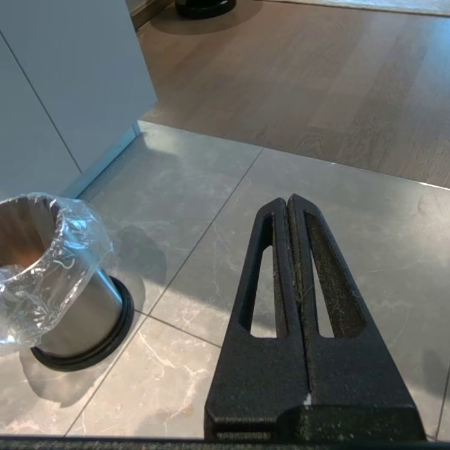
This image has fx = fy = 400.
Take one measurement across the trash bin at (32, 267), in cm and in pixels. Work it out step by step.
True span: about 33.8 cm
Endpoints: (9, 199), (69, 370)
Apparent span = sqrt((69 - 9)^2 + (370 - 199)^2) = 181 px
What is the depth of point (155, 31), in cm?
168.3
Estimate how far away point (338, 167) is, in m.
1.050
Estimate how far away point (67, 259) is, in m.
0.616
